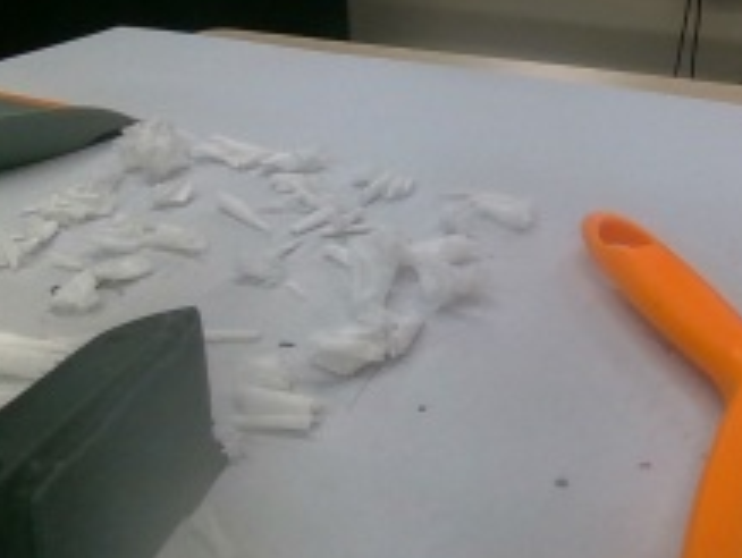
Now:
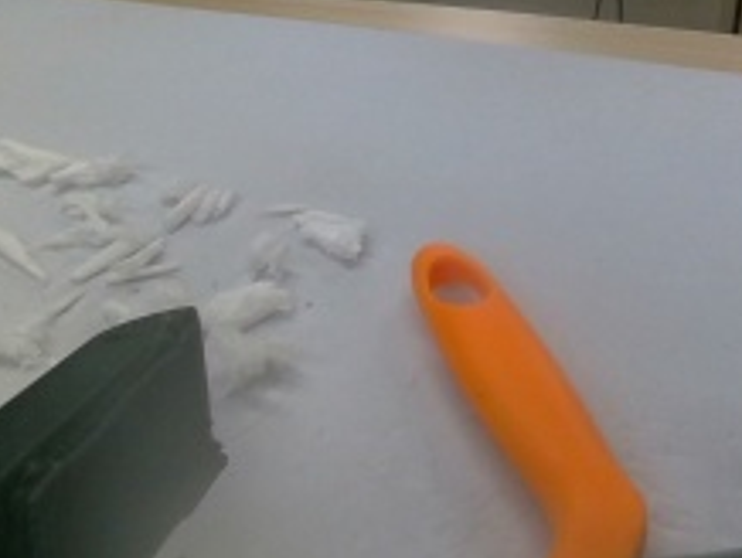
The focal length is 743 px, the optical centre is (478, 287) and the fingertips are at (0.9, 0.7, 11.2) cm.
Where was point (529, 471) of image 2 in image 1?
[702, 357]
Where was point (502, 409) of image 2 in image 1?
[674, 316]
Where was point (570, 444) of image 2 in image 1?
[738, 334]
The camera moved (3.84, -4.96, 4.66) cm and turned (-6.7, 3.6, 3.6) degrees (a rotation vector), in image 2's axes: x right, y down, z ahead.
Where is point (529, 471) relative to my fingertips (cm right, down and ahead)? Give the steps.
In image 1: (702, 357)
Lens distortion: small
Without the rotation = (702, 357) rotated by (6.7, -3.6, -3.6) degrees = (652, 257)
Parallax in y = 257 - 471 = -214 px
Pixels from centre = 257 - 287 = -30 px
Depth = (focal length · move down - pixels from centre · move ahead) / parallax = (743 · (-4.96) - (-30) · 4.66) / (-214) = (-3685.28 - (-139.8)) / (-214) = -3545.48 / (-214) = 16.6 cm
Right of the camera = (x - centre x) · depth / focal length = (529 - 478) · 16.6 / 743 = 1.1 cm
Down from the camera = (y - centre y) · depth / focal length = (471 - 287) · 16.6 / 743 = 4.1 cm
From the fingertips = (right, down, depth) - fingertips = (1.1, 4.1, 16.6) - (0.9, 0.7, 11.2) = (0.2, 3.4, 5.4) cm
Between the fingers? no
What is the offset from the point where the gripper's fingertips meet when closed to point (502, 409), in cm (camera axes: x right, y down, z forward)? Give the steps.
In image 1: (674, 316)
Lens distortion: small
Without the rotation = (674, 316) rotated by (6.7, -3.6, -3.6) degrees = (624, 218)
Parallax in y = 218 - 409 = -191 px
Pixels from centre = 218 - 287 = -69 px
Depth = (focal length · move down - pixels from centre · move ahead) / parallax = (743 · (-4.96) - (-69) · 4.66) / (-191) = (-3685.28 - (-321.54)) / (-191) = -3363.74 / (-191) = 17.6 cm
Right of the camera = (x - centre x) · depth / focal length = (502 - 478) · 17.6 / 743 = 0.6 cm
Down from the camera = (y - centre y) · depth / focal length = (409 - 287) · 17.6 / 743 = 2.9 cm
From the fingertips = (right, down, depth) - fingertips = (0.6, 2.9, 17.6) - (0.9, 0.7, 11.2) = (-0.3, 2.2, 6.4) cm
Between the fingers? no
